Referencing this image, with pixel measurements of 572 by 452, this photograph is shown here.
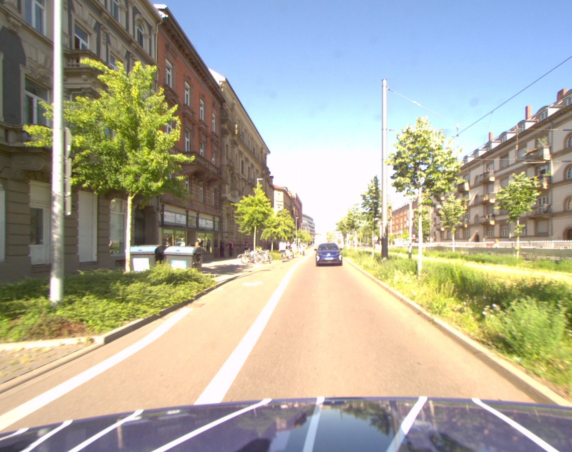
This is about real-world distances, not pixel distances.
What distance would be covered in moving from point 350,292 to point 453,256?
63.0 ft

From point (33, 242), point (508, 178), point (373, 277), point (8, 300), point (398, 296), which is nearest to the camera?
point (8, 300)

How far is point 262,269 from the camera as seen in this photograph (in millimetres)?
19648

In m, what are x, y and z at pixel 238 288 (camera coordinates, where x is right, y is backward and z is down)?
(-1.78, -11.99, 2.48)

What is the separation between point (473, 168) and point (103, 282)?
54.5m

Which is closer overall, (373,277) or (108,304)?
(108,304)

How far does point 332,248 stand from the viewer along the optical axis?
73.6 ft

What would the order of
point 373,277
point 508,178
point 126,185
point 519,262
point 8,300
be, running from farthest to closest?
point 508,178, point 519,262, point 373,277, point 126,185, point 8,300

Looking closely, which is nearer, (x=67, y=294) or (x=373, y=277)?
(x=67, y=294)

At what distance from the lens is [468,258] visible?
21.9m

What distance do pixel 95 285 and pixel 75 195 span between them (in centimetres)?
903

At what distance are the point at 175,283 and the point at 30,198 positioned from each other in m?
8.32

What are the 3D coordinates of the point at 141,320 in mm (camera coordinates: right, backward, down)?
(-2982, -6649, 2010)

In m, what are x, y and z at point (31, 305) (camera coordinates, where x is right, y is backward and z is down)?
(-4.75, -6.27, 1.54)

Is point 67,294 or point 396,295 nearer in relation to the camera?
point 67,294

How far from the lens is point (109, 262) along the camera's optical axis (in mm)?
16638

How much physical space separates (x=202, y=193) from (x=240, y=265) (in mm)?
10554

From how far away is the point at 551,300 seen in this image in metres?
5.13

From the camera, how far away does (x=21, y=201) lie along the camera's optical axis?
12449 mm

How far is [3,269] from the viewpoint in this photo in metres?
11.7

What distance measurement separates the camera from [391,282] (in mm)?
10138

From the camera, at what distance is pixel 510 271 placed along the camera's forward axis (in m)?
14.9

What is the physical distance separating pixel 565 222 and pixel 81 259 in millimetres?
40056
